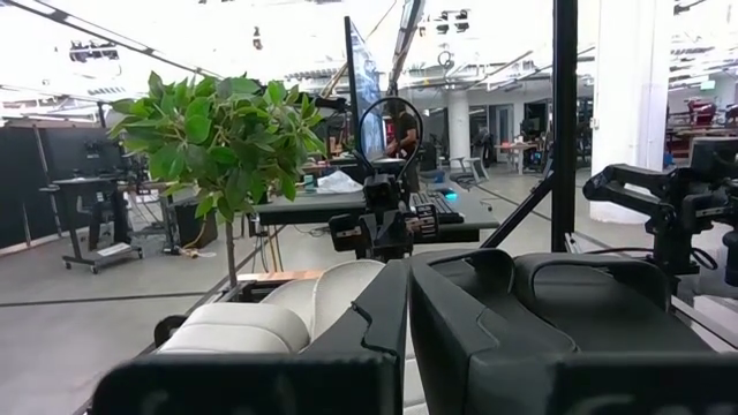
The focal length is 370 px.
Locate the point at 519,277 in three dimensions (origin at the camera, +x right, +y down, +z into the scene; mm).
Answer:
(136, 61, 345)

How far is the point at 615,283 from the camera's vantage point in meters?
0.339

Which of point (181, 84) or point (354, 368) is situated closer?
point (354, 368)

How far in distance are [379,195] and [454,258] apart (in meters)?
0.228

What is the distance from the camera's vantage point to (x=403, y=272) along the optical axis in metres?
0.096

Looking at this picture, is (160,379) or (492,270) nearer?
(160,379)

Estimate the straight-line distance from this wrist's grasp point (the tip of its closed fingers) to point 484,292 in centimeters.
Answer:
25.1

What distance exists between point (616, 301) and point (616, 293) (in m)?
0.016

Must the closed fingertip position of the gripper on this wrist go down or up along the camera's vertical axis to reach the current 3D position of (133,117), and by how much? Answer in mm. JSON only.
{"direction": "up", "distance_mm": 129}

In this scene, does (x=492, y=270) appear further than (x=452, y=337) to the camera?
Yes

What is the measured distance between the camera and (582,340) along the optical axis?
26.9 centimetres

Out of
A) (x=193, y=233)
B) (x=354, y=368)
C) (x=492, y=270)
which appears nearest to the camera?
(x=354, y=368)

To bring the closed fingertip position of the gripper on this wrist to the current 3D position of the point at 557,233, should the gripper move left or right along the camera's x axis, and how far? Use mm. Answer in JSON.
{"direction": "right", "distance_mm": 378}

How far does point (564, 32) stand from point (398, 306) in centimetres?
77.2

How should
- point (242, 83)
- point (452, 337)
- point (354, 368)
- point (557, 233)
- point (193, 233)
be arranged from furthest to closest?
point (193, 233), point (557, 233), point (242, 83), point (452, 337), point (354, 368)

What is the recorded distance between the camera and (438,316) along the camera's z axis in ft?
0.239

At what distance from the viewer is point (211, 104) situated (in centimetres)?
43.9

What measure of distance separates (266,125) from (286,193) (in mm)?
97

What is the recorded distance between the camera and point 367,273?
34.9 cm

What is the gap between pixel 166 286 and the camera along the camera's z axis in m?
2.698

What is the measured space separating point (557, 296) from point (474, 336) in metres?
0.309

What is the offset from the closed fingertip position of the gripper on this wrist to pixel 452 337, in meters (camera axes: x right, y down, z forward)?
(0.004, 0.003, -0.045)

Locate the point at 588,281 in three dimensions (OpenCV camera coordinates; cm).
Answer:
(19.9, 6.5, 34.1)

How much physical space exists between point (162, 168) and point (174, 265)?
3038 millimetres

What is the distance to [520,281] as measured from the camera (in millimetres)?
340

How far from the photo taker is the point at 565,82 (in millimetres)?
699

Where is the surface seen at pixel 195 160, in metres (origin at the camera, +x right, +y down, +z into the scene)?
(-0.201, -0.057, 0.422)
